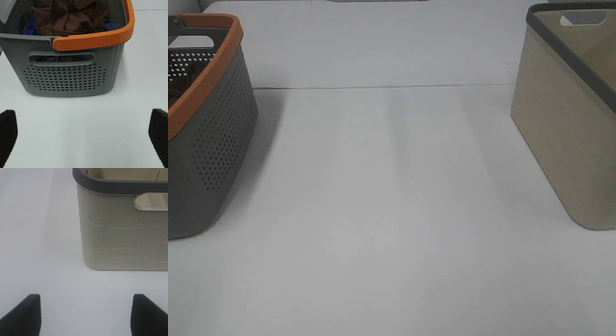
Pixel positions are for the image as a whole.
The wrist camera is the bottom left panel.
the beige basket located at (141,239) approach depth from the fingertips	18.2 centimetres
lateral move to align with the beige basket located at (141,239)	right 8.0 centimetres
